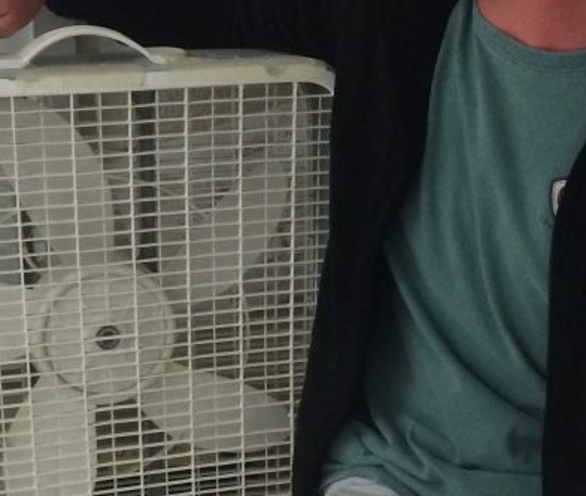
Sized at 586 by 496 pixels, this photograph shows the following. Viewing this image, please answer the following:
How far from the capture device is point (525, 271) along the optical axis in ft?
3.32

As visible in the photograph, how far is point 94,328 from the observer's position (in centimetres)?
105

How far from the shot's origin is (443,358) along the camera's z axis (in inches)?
41.5

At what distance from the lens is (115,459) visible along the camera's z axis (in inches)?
44.0

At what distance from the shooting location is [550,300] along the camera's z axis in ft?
3.16

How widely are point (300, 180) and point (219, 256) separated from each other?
0.12 meters

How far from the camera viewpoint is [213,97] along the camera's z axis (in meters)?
1.01

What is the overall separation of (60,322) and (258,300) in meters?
0.22

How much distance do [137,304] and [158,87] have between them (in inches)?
9.0

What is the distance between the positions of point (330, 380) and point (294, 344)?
0.08m

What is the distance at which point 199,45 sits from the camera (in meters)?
1.12

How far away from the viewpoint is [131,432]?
112 centimetres

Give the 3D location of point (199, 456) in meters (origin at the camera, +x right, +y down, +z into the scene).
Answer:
(-0.10, 0.23, 1.16)

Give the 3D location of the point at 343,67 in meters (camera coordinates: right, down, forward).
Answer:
(0.05, -0.18, 1.02)

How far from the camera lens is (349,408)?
3.63ft

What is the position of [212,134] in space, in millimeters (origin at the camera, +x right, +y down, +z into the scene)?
(-81, -114, 1020)

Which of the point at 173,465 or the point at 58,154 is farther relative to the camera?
the point at 173,465

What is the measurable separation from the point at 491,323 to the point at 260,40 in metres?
0.39

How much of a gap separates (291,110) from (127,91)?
0.17 metres

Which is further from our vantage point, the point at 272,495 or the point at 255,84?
the point at 272,495
